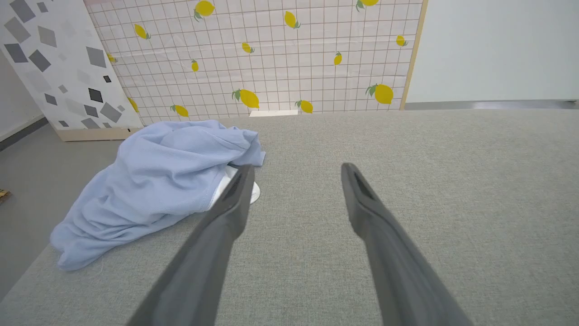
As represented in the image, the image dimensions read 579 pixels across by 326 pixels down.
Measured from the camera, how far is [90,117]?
42.77 inches

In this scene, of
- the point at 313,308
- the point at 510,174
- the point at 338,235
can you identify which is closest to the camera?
the point at 313,308

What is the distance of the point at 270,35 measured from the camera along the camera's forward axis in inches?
32.72

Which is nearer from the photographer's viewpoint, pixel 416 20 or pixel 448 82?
pixel 416 20

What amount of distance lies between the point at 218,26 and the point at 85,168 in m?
0.90

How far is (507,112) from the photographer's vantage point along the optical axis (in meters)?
0.45

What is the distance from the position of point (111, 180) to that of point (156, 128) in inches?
3.33

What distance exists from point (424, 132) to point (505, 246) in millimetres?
219

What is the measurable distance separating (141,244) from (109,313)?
0.07 metres

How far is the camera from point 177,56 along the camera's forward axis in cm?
88.8

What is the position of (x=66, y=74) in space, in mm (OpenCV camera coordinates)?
(-1007, -359, 946)

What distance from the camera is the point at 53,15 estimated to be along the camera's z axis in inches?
31.47

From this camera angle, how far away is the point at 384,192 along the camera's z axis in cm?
28.0

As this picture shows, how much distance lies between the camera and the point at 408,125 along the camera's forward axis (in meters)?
0.41

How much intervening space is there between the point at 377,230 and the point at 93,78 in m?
1.32

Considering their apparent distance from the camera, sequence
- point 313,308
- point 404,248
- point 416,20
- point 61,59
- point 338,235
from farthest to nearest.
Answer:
point 61,59 > point 416,20 > point 338,235 > point 313,308 > point 404,248

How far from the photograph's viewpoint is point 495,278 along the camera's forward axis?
0.20 m

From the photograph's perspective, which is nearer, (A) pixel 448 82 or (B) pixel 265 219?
(B) pixel 265 219

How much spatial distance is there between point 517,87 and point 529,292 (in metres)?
1.38

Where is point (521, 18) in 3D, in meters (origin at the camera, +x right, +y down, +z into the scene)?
(1.011, -0.590, 0.893)

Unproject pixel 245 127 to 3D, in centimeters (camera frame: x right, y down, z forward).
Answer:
(-9.0, -5.7, 45.6)

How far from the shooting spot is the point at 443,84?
108.4 centimetres

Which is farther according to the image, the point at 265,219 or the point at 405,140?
the point at 405,140
